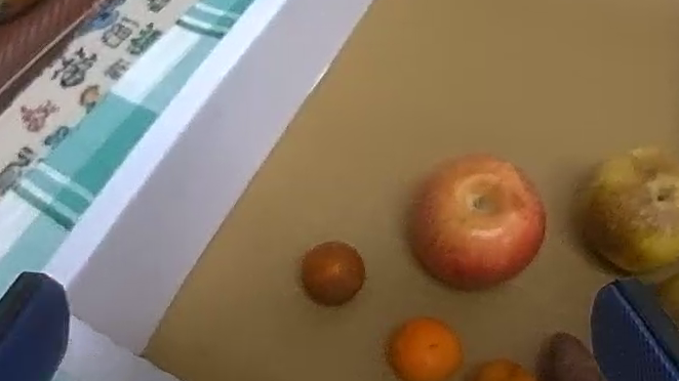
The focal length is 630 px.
Which has fewer pixel columns between it and the image's right edge: the red apple or the yellow pear-like fruit seen at <640, 208>?
A) the yellow pear-like fruit
B) the red apple
-> A
Dragging the mouse pointer from the reddish-brown small fruit seen at <332, 272> to the red apple in this image, which way would it move, left or right?
A) right
B) left
-> A
Turn the picture a full 360 degrees. Is the yellow pear-like fruit seen at <640, 208> now to the right or left of the reddish-brown small fruit seen at <332, 272>?
A) left
B) right
-> B
Sliding the camera sideways to centre the white-walled box seen at <233, 47>, which way should it move, right or left?
A) right
B) left
-> B
